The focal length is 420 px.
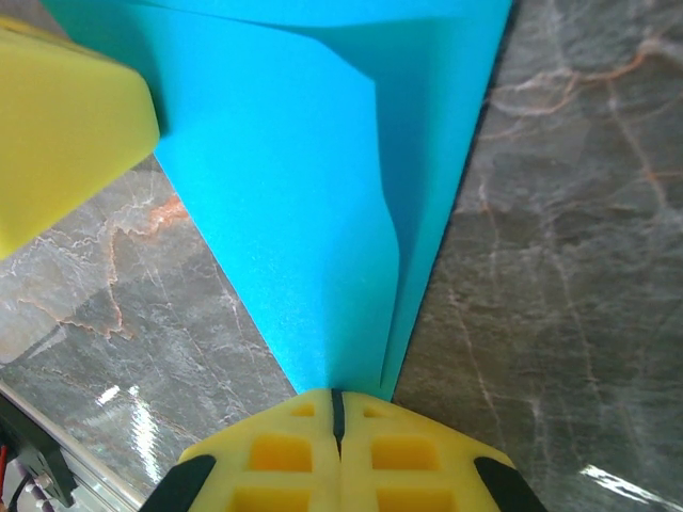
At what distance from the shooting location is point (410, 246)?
0.07 m

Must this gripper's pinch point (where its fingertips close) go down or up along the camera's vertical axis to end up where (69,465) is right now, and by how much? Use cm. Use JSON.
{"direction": "down", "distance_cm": 11.4}

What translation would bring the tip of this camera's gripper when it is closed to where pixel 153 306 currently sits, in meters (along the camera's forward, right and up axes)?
(0.029, -0.057, 0.019)

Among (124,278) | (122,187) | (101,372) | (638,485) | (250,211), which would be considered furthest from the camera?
(101,372)

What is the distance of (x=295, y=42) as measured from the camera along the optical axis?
0.202 feet

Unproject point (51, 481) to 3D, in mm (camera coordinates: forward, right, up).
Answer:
(298, -212, -165)

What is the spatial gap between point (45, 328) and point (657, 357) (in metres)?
0.23

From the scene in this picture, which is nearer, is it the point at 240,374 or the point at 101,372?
the point at 240,374

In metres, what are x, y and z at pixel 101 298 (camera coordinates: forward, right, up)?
(0.141, -0.083, -0.015)

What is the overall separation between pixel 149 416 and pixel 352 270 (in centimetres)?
13.3

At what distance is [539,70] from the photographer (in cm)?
4.8

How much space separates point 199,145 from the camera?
8.2 centimetres

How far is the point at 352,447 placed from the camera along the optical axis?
0.216 feet

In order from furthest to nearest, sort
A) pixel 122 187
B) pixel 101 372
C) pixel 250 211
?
pixel 101 372, pixel 122 187, pixel 250 211

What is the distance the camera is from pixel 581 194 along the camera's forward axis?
5.1cm

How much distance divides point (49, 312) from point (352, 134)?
0.18 m

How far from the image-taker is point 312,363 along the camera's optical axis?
9.1 cm

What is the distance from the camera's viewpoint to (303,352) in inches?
3.58

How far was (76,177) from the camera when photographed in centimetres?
7.1

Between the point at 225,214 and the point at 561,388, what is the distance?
6.9 centimetres

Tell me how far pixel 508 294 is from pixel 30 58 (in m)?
0.08

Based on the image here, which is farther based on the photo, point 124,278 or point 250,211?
point 124,278

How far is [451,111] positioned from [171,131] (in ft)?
0.19

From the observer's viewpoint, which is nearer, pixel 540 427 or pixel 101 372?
pixel 540 427

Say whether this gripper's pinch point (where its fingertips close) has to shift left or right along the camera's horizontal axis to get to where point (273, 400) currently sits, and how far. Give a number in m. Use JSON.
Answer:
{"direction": "left", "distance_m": 0.019}

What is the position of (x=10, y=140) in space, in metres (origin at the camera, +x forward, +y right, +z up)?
(0.060, -0.049, 0.016)

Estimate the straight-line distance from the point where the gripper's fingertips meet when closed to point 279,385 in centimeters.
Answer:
2.0
